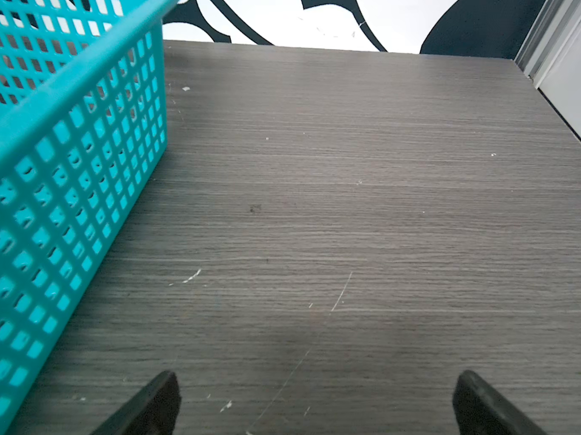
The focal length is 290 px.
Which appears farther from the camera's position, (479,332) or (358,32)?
(358,32)

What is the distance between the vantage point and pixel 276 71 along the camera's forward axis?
1.121ft

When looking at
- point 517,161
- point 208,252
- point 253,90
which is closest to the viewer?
point 208,252

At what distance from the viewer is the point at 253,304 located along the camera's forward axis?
0.170 m

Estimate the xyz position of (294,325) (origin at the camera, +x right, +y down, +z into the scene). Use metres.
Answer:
(0.003, 0.057, 0.162)

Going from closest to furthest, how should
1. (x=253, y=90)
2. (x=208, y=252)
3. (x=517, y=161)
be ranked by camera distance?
(x=208, y=252), (x=517, y=161), (x=253, y=90)

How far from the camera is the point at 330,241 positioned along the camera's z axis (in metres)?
0.193

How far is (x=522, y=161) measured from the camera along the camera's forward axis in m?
0.237

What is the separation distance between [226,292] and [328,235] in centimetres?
7.3

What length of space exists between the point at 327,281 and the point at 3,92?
0.292 m

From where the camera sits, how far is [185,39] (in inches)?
16.17

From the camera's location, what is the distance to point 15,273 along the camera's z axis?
0.424 feet

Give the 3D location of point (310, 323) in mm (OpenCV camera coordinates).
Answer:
(12, 56, 161)

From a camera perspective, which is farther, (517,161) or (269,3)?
(269,3)

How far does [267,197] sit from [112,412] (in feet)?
0.462

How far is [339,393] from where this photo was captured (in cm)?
14.0

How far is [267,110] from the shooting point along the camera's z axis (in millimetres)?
291

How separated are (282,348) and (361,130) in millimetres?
196

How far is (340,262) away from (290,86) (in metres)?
0.216

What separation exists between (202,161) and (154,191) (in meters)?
0.043

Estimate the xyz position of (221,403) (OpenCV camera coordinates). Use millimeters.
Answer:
(-32, 84, 143)

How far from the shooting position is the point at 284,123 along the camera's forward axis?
0.278m

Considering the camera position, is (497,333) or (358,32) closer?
(497,333)
